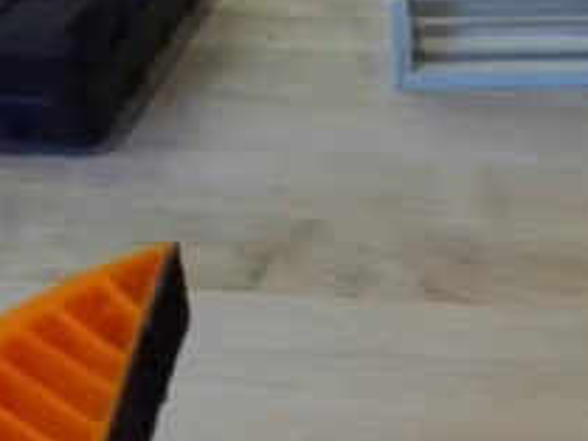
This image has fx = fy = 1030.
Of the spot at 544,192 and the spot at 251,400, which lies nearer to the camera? The spot at 251,400
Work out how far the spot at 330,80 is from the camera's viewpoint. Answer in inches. About 20.6 inches
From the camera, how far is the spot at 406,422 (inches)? About 14.0 inches
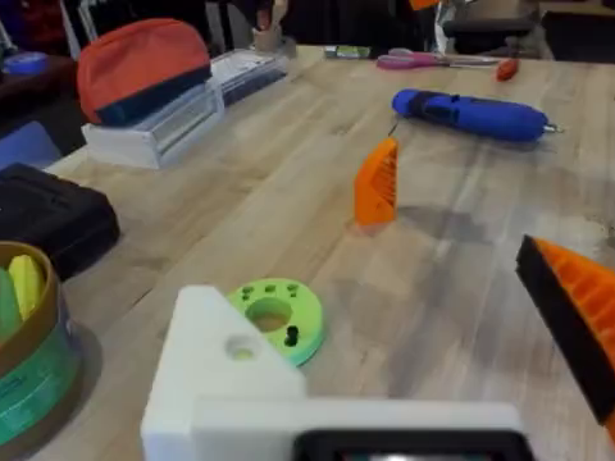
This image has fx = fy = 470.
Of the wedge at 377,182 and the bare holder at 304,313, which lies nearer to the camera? The bare holder
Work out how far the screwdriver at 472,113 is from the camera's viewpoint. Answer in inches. About 23.8 inches
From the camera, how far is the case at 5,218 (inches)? About 17.3 inches
